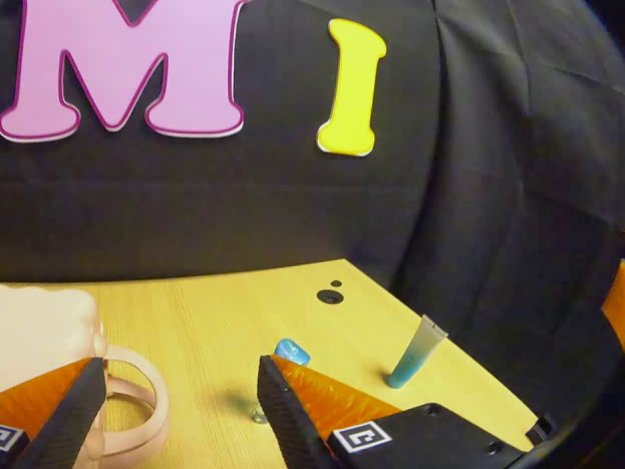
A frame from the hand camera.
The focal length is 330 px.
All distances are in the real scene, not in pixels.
how far between the spot at column 178, row 159 and the spot at column 232, row 382
A rough figure will do.
38 cm.
From the camera's viewpoint, is the spot at column 178, row 159 closer in than the spot at column 24, row 294? (yes/no)
No.
Which is farther away in this picture, the spot at column 102, row 62 or the spot at column 190, row 353?
The spot at column 190, row 353.
How far is the spot at column 129, row 342 away from the spot at column 24, row 294? A rough figure will do.
20 cm.
Depth of the spot at column 462, row 137 from the viewer? A rough figure will do.
76 cm.
